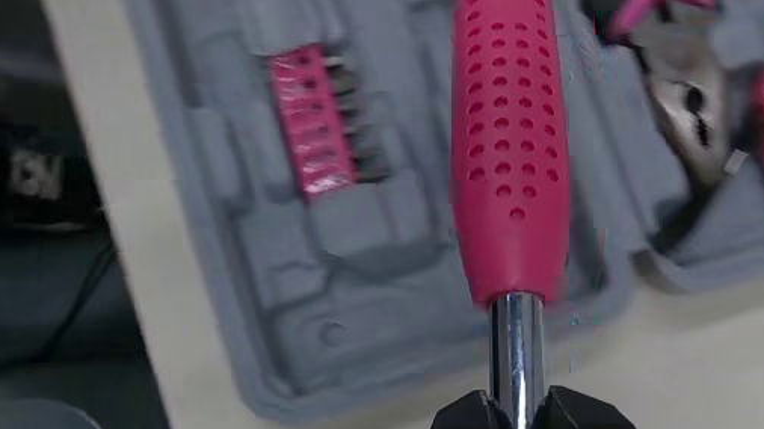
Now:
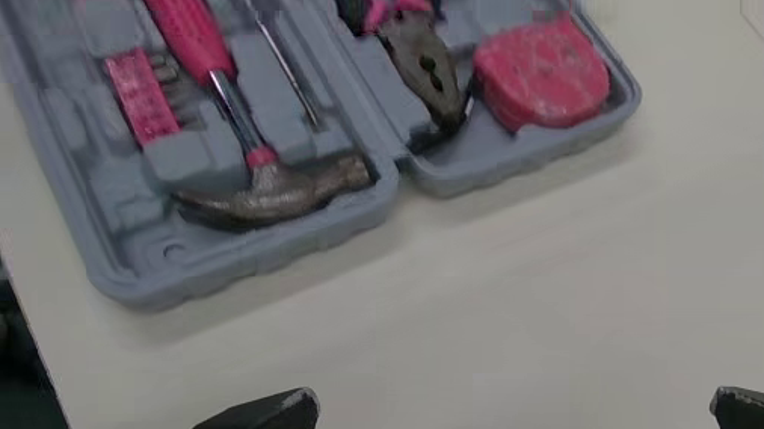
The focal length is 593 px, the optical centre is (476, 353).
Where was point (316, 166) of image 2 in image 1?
hidden
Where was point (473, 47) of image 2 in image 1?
[761, 69]
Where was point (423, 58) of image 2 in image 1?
[690, 91]
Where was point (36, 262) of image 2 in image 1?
[177, 326]
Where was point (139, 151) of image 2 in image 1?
[303, 203]
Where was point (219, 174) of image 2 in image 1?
[400, 249]
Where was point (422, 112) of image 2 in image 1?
[676, 178]
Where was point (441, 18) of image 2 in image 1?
[721, 15]
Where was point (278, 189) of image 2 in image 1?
hidden
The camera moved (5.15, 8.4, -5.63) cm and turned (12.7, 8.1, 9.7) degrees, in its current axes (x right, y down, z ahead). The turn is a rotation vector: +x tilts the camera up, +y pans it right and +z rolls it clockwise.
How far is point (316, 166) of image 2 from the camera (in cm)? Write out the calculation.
Match in image 1: hidden, so can't triangulate
Depth by eye ≈ 24.6 cm
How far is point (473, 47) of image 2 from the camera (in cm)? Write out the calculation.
Match in image 1: (761, 69)
Lens distortion: small
Without the rotation = (761, 69) rotated by (-12.7, -8.1, -9.7) degrees = (612, 195)
Shift in y = 195 − 47 = 148 px
Pixels from centre = 195 − 353 = -158 px
Depth = (focal length × move down − pixels from centre × move ahead) / shift = (593 × 8.4 − (-158) × (-5.63)) / 148 = (4981.2 − 889.54) / 148 = 4091.66 / 148 = 27.6 cm
